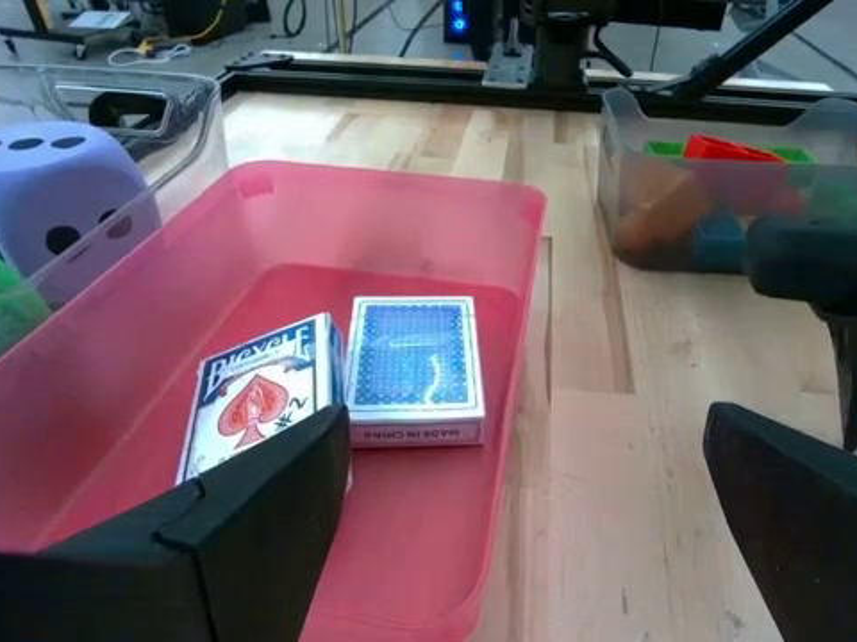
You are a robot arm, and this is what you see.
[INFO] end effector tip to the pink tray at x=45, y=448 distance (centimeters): 21.4
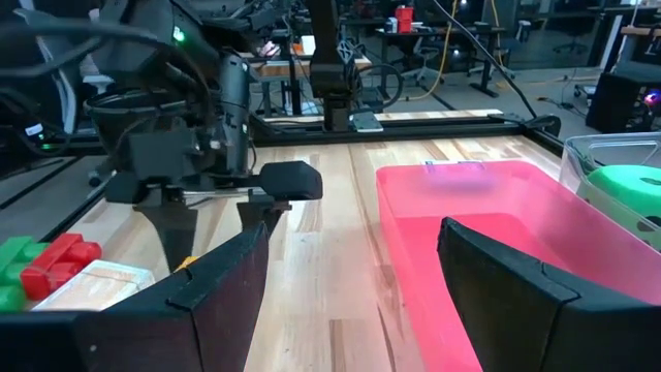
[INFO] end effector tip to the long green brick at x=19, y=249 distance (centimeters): 39.0
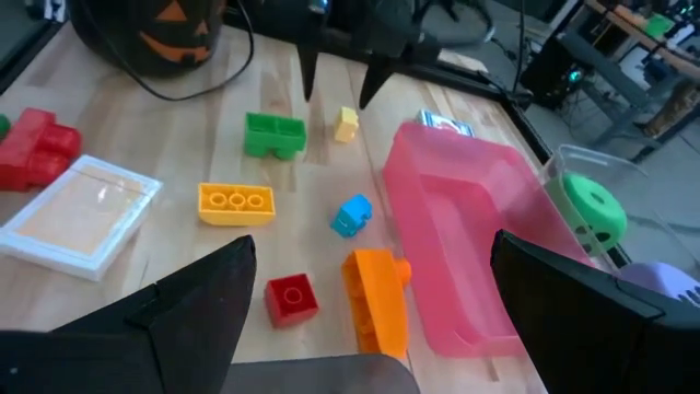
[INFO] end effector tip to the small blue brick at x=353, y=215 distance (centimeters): 22.9
